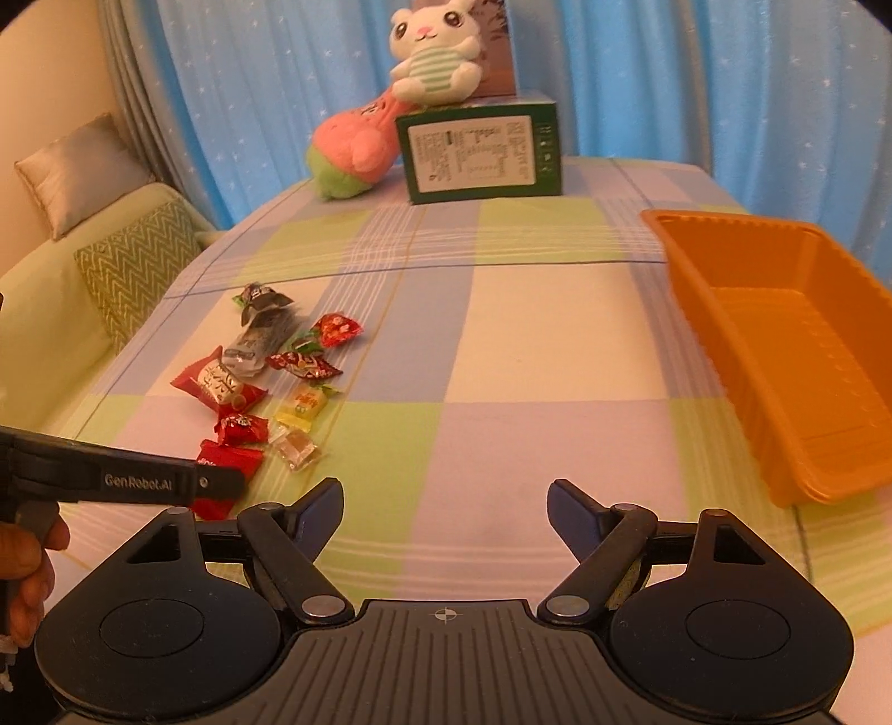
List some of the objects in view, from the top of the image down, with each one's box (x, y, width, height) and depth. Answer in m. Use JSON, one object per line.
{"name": "white plush toy", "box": [390, 0, 92, 106], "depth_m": 0.402}
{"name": "pink green plush toy", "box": [306, 89, 109, 110], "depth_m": 0.525}
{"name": "green cardboard box", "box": [396, 94, 167, 110], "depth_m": 0.457}
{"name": "green patterned pillow", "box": [75, 201, 126, 150], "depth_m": 0.924}
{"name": "red candy packet", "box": [312, 312, 51, 36], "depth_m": 0.320}
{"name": "red candy packet", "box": [171, 346, 96, 72], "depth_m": 0.272}
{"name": "red candy packet", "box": [266, 351, 76, 29], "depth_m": 0.286}
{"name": "yellow wrapped candy", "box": [274, 380, 63, 52], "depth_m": 0.275}
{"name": "red candy packet", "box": [214, 414, 55, 32], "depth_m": 0.256}
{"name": "red candy packet", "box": [190, 439, 74, 82], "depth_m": 0.244}

